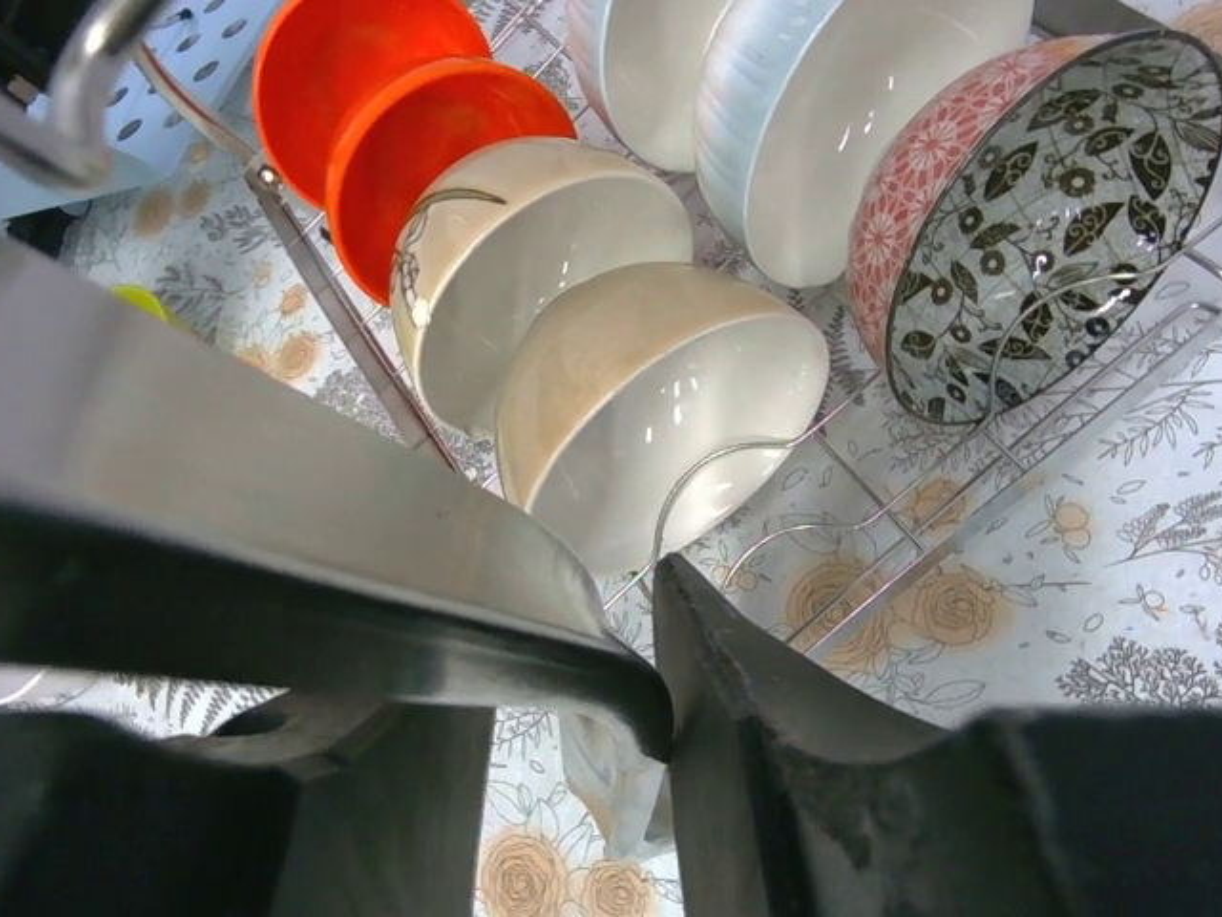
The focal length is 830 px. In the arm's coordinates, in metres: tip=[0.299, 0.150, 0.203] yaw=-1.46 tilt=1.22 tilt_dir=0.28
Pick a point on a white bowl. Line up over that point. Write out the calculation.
White bowl: at (547, 211)
Going straight down, the gripper lands at: (800, 655)
Error right in the picture ≈ -0.036 m
Error up in the picture ≈ 0.122 m
Picture right, in the arm's axes = (cos(yaw), sin(yaw)) = (cos(-1.46), sin(-1.46)) = (0.111, -0.994)
Picture up, in the arm's axes = (-sin(yaw), cos(yaw)) = (0.994, 0.111)
Move = error right × picture right + error up × picture up = -0.036 × (0.111, -0.994) + 0.122 × (0.994, 0.111) = (0.117, 0.049) m
New position = tip + move = (0.299, 0.150) + (0.117, 0.049) = (0.416, 0.199) m
Distance to move = √(0.117² + 0.049²) = 0.127 m
Lined up already (within 0.02 m)? 0.127 ≥ 0.02, so no
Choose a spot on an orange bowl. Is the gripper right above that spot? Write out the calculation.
Orange bowl: at (463, 104)
Going straight down, the gripper lands at: (800, 655)
Error right in the picture ≈ -0.086 m
Error up in the picture ≈ 0.202 m
Picture right, in the arm's axes = (cos(yaw), sin(yaw)) = (cos(-1.46), sin(-1.46)) = (0.111, -0.994)
Picture up, in the arm's axes = (-sin(yaw), cos(yaw)) = (0.994, 0.111)
Move = error right × picture right + error up × picture up = -0.086 × (0.111, -0.994) + 0.202 × (0.994, 0.111) = (0.191, 0.108) m
New position = tip + move = (0.299, 0.150) + (0.191, 0.108) = (0.490, 0.258) m
Distance to move = √(0.191² + 0.108²) = 0.219 m
Lined up (within 0.02 m)? 0.219 ≥ 0.02, so no
